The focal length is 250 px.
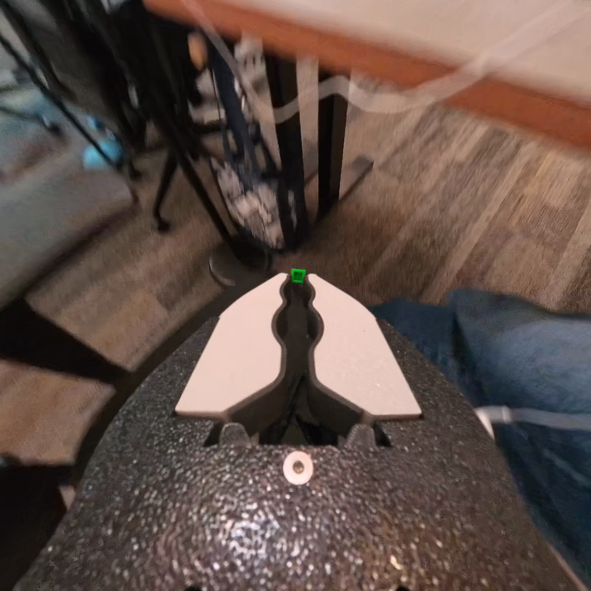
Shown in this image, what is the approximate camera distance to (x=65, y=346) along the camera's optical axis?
0.278m

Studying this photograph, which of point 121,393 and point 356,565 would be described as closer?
point 356,565

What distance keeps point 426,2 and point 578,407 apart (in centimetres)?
36.2

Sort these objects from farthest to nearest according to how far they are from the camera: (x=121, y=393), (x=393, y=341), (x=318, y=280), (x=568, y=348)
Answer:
(x=121, y=393), (x=568, y=348), (x=318, y=280), (x=393, y=341)

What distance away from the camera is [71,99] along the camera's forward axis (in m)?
0.838

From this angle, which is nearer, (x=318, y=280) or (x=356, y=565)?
(x=356, y=565)

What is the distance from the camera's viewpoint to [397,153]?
1.129m

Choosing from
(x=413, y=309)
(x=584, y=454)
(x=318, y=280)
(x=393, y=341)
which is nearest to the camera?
(x=393, y=341)

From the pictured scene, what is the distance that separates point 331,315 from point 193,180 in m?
0.648

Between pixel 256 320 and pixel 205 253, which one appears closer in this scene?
pixel 256 320

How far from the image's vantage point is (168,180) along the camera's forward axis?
99.4 centimetres

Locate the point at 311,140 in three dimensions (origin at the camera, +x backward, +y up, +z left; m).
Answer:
(-1.190, 0.744, -0.079)

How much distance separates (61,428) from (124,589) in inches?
44.36

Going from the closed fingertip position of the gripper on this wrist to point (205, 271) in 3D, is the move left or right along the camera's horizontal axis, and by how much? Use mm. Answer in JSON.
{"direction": "left", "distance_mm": 355}

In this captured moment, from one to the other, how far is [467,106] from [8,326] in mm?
434

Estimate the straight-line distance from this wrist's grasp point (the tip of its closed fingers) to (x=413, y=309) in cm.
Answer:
33.5

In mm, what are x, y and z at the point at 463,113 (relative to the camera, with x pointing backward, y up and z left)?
(-1199, 880, -810)

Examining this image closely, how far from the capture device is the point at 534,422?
7.89 inches

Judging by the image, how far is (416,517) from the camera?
4.3 centimetres

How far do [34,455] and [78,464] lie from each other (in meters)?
0.726

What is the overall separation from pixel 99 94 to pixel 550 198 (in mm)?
1527

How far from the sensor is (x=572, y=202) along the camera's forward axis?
3.104 feet

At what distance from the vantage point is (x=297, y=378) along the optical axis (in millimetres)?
355

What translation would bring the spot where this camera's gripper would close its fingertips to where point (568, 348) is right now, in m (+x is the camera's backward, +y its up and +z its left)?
(-0.065, -0.054, -0.230)

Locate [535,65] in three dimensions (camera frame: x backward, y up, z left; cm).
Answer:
(-18.0, 16.7, -17.4)

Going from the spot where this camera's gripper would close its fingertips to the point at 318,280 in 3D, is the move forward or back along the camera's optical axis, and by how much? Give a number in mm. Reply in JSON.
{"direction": "back", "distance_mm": 24}

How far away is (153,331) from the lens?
35.44 inches
